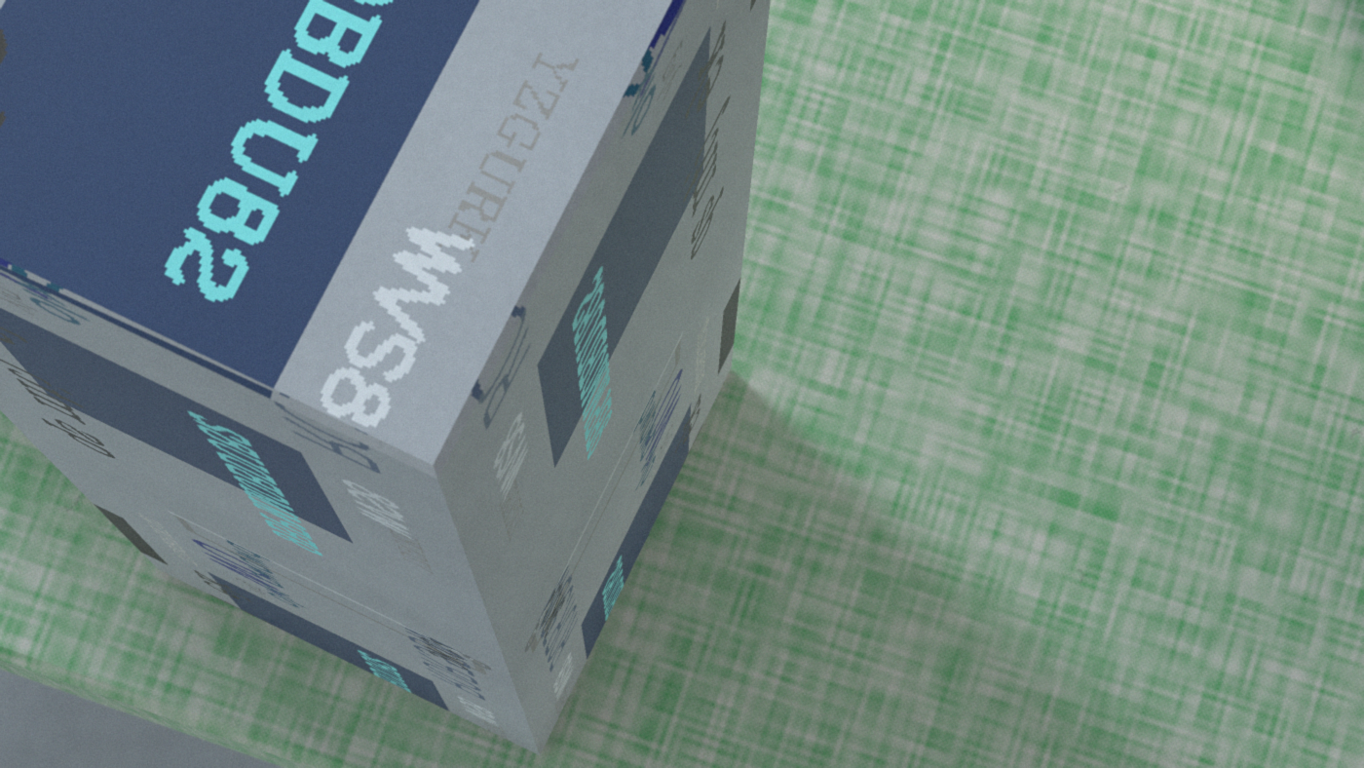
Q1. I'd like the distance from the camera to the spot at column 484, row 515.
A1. Roughly 28.1 centimeters.

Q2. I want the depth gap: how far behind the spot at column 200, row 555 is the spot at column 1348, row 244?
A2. Roughly 7.3 centimeters.

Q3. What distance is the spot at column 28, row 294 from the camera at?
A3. Roughly 25.5 centimeters.

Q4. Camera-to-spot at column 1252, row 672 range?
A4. Roughly 46.5 centimeters.

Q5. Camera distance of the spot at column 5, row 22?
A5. Roughly 25.3 centimeters.

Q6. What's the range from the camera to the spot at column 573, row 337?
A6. Roughly 28.4 centimeters.

